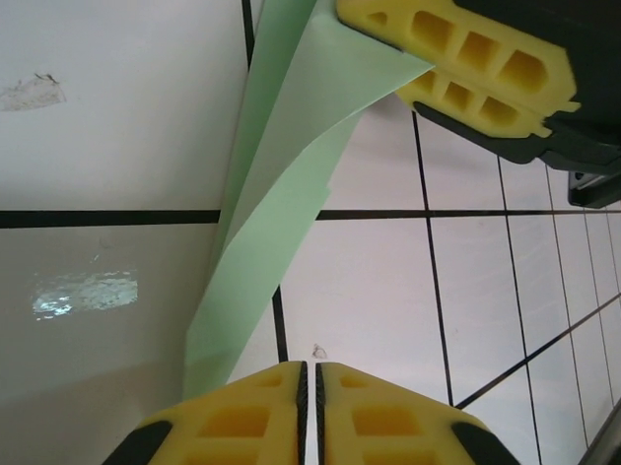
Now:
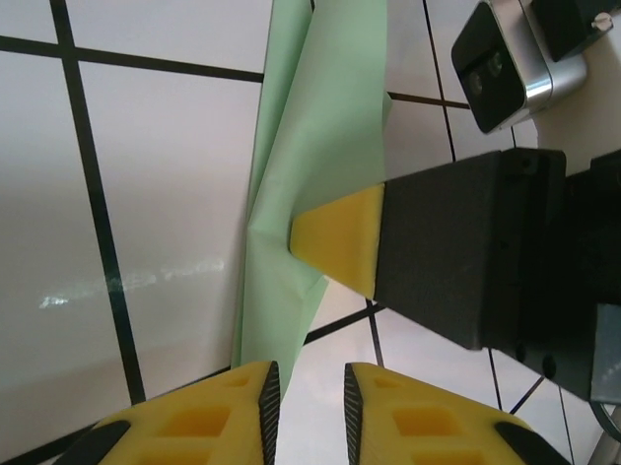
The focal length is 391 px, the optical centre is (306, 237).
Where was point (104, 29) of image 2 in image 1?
out of view
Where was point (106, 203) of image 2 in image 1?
[256, 53]
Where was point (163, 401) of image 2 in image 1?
on the gripper
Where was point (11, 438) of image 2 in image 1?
[189, 196]
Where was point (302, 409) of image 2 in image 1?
[375, 269]
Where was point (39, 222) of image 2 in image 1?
[215, 49]
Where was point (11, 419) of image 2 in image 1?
[189, 181]
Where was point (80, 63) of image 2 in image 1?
out of view
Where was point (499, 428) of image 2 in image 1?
on the gripper
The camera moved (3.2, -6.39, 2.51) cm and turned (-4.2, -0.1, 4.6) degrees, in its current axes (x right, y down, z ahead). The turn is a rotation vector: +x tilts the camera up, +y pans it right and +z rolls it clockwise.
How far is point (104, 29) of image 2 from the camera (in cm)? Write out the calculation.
In image 1: out of view, so can't triangulate
Estimated depth ≈ 11.2 cm
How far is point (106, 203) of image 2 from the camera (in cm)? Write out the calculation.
In image 1: (256, 53)
Lens distortion: small
Corrected for the turn = (256, 53) rotated by (4.2, 0.1, -4.6) degrees = (238, 22)
Shift in y = 22 − 203 = -181 px
Pixels from centre = 22 − 237 = -215 px
Depth = (focal length × move down − pixels from centre × move ahead) ÷ shift = (391 × (-6.39) − (-215) × 2.51) ÷ (-181) = (-2498.49 − (-539.65)) ÷ (-181) = -1958.84 ÷ (-181) = 10.8 cm
